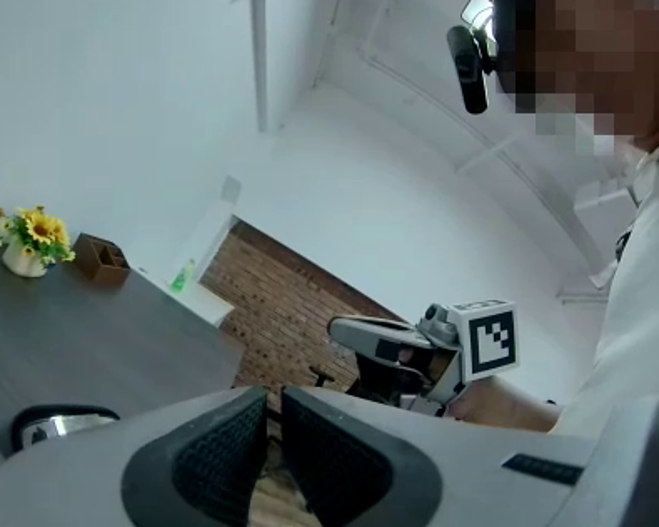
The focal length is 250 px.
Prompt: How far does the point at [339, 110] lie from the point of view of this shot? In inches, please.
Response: About 91.0 inches.

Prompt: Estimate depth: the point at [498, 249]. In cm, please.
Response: 264.3 centimeters or so.

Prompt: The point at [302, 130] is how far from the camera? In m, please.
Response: The point at [302, 130] sits about 2.206 meters away.

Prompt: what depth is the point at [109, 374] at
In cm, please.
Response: The camera is 36.4 centimeters from the point at [109, 374].

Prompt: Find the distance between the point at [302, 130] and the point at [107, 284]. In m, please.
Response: Straight line: 2.088 meters.

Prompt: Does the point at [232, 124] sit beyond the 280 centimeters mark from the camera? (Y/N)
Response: N

